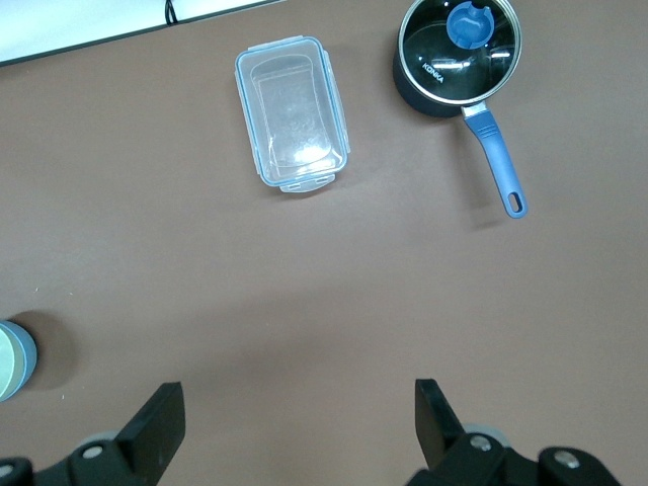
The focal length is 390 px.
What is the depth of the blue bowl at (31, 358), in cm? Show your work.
Physical size ≈ 10.0 cm
Opposite edges: (18, 325), (18, 390)
Size in pixels = 390 − 325 = 65 px
Distance from the camera = focal length × physical size / size in pixels = 390 × 10.0 / 65 = 60.0 cm
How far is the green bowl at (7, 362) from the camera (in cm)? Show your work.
Physical size ≈ 10.0 cm
Opposite edges: (18, 325), (18, 390)
Size in pixels = 390 − 325 = 65 px
Distance from the camera = focal length × physical size / size in pixels = 390 × 10.0 / 65 = 60.0 cm
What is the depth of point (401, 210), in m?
0.634
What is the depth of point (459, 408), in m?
0.638
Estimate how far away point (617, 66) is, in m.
0.614
